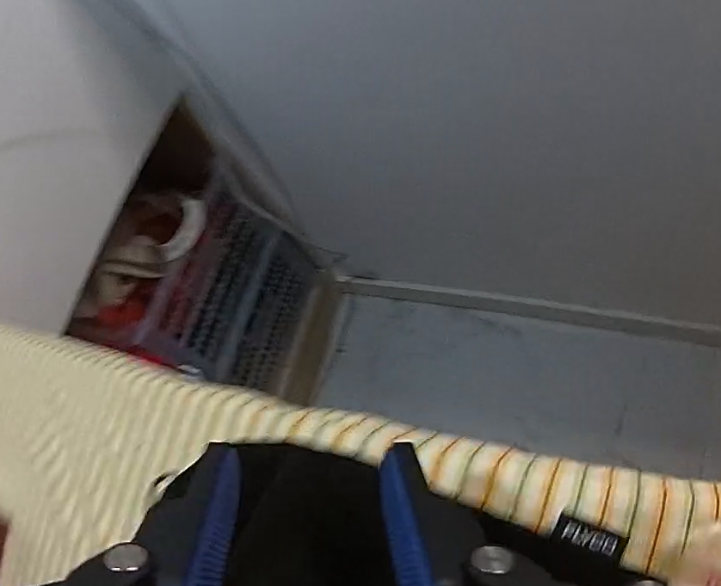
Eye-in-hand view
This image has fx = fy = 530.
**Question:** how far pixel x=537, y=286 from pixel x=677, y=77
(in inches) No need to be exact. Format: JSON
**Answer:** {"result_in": 17}

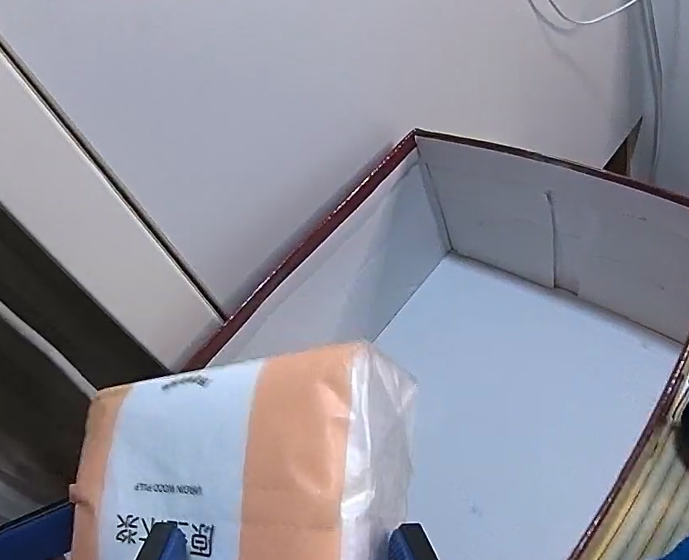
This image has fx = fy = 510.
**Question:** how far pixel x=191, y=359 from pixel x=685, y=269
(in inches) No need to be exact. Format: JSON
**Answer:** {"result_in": 10}

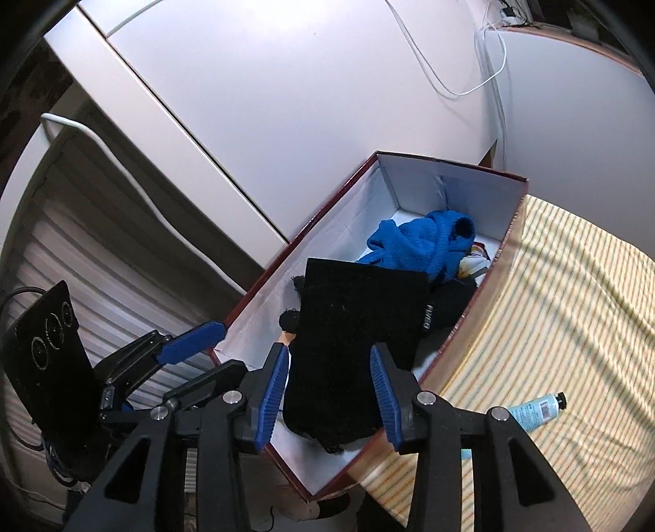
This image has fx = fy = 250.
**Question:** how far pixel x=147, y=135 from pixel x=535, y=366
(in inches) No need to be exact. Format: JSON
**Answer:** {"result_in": 15}

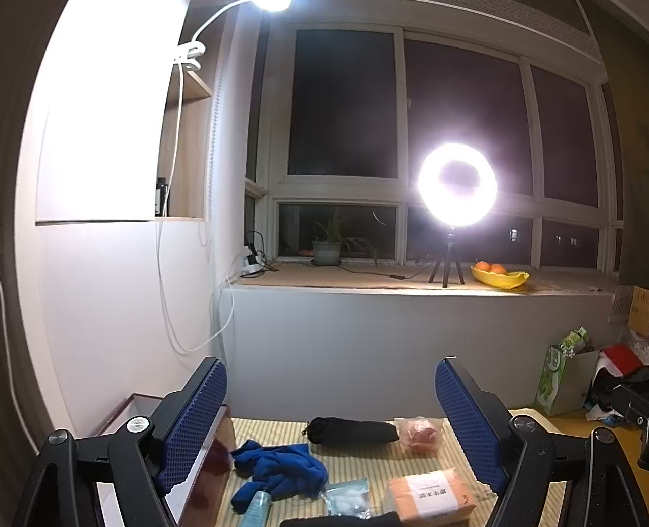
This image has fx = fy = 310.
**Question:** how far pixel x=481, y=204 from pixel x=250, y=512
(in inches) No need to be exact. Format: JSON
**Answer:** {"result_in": 42}

